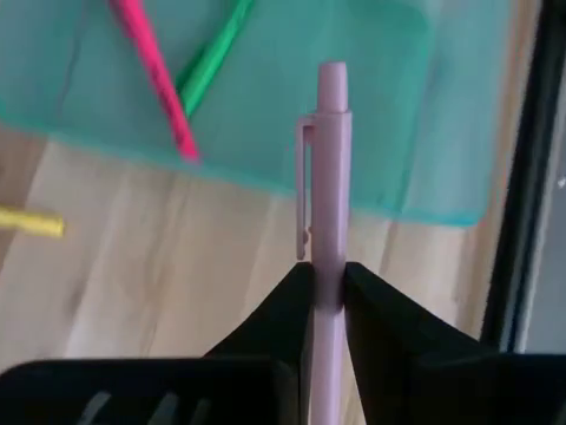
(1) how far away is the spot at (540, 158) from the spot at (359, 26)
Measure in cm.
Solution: 17.9 centimetres.
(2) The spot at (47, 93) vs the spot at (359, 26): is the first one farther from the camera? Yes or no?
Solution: No.
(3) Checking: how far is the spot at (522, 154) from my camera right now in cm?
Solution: 30.4 centimetres.
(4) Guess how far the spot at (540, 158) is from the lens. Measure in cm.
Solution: 29.9 centimetres.
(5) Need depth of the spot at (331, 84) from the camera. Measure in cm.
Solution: 9.6 centimetres.
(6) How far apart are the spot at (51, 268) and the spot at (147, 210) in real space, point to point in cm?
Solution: 6.1 centimetres.
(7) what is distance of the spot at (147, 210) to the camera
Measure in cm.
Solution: 23.6 centimetres.
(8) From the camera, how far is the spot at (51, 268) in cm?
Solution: 22.0 centimetres.
